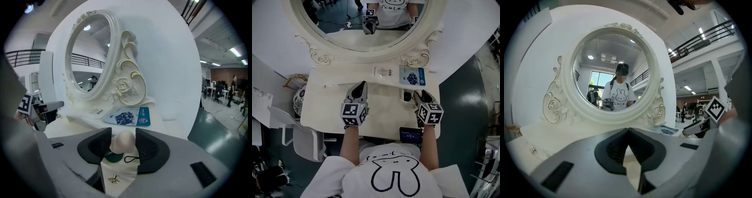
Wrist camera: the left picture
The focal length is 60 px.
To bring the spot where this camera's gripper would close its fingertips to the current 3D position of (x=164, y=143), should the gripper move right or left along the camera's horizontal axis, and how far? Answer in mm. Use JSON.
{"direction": "right", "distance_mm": 54}

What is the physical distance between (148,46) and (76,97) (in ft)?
1.71

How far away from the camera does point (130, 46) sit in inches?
6.70

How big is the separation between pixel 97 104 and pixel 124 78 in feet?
0.66

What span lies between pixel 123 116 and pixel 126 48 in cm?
24.8

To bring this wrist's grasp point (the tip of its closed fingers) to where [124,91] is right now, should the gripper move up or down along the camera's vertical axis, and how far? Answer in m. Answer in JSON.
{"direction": "up", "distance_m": 0.080}

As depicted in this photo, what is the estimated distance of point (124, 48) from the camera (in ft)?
0.58

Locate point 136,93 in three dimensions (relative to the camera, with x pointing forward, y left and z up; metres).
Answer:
(0.219, -0.046, 0.022)

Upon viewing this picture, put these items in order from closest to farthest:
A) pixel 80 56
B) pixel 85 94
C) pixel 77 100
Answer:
1. pixel 85 94
2. pixel 77 100
3. pixel 80 56

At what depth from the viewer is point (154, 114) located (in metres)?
0.17

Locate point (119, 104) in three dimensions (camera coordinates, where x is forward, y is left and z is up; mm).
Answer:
(260, 20, -25)

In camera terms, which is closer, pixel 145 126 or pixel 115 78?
pixel 145 126

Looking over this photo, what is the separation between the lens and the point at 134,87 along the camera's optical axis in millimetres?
216

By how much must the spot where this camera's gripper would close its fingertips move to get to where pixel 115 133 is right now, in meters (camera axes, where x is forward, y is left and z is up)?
(0.026, 0.015, -0.034)

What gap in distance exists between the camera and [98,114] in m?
0.22

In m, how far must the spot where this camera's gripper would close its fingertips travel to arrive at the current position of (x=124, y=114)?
0.10

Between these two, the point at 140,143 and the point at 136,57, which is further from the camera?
the point at 136,57

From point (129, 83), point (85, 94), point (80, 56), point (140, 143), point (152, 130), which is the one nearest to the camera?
point (140, 143)

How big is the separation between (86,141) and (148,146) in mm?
79

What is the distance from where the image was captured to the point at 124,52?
187 mm

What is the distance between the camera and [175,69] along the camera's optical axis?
18.1cm

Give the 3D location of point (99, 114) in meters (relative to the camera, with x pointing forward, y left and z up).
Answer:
(0.227, 0.100, -0.064)

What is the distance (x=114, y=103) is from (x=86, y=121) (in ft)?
0.46

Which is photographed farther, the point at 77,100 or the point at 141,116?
the point at 77,100

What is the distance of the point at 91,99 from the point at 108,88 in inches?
4.90

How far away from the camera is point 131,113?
0.656ft

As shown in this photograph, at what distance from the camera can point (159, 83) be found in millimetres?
217
